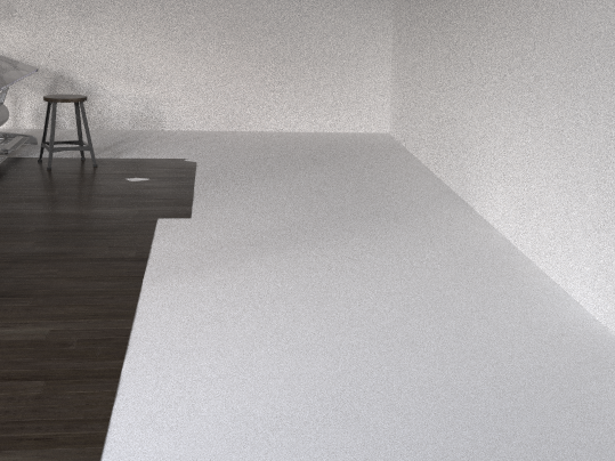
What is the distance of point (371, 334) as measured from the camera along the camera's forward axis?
4227 millimetres

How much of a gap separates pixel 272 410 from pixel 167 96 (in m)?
6.50

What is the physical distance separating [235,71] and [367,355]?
602 centimetres

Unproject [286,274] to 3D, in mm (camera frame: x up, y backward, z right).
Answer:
(-217, -5072, -99)

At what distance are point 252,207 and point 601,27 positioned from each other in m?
2.84

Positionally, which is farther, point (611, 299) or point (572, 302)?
point (572, 302)

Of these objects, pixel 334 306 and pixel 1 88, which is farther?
pixel 1 88

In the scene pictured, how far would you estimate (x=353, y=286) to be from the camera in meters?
4.88

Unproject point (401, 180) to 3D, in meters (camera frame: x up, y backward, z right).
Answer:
(0.37, -7.50, 0.70)

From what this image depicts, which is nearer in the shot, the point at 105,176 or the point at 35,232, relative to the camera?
the point at 35,232

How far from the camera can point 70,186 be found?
23.1ft

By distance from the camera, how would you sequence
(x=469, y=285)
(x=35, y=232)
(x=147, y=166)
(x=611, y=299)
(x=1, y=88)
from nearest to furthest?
(x=611, y=299) → (x=469, y=285) → (x=35, y=232) → (x=1, y=88) → (x=147, y=166)

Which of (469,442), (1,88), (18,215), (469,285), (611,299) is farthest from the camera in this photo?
(1,88)

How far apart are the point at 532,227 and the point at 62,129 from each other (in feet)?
18.2

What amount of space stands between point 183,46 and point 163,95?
1.63ft

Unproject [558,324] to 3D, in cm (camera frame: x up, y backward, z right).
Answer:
(-41, -437, 110)

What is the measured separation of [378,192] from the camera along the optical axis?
7.08 m

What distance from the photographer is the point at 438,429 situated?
3.34 meters

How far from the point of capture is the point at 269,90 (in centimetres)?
967

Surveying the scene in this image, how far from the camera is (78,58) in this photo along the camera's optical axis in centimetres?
945

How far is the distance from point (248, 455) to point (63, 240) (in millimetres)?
2814

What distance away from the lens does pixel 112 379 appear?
3744 mm

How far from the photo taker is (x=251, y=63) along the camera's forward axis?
960 cm
